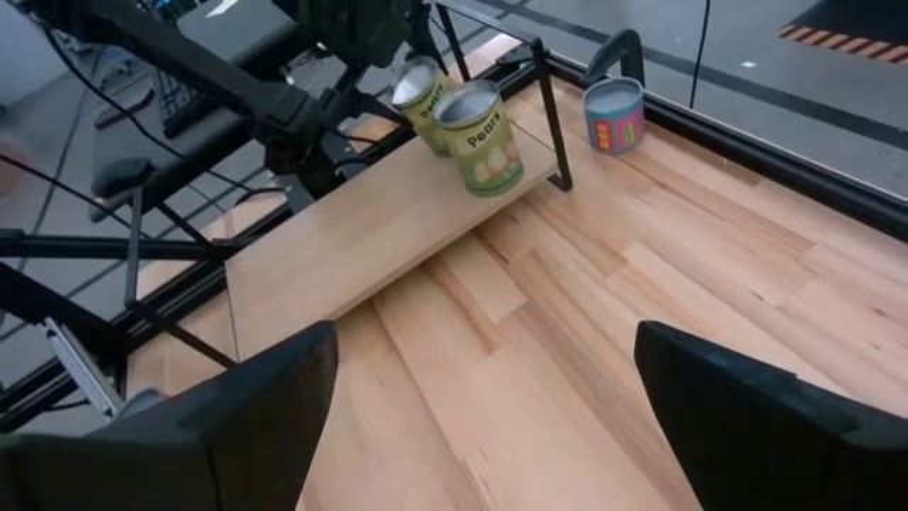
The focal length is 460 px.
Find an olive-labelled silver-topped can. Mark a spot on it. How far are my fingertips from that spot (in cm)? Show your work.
Where the fingertips would meet: pixel (494, 337), depth ≈ 10.9 cm
Olive-labelled silver-topped can: pixel (420, 85), depth ≈ 49.2 cm
Forward = object depth - fingertip depth = 49.2 - 10.9 = 38.3 cm
Right of the fingertips ≈ -4.2 cm
Down from the fingertips ≈ -20.4 cm
Straight-line distance = sqrt(forward^2 + right^2 + down^2) = sqrt(38.3^2 + (-4.2)^2 + (-20.4)^2) = 43.6 cm
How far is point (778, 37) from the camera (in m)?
1.79
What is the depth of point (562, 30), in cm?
242.0
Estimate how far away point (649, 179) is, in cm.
49.2
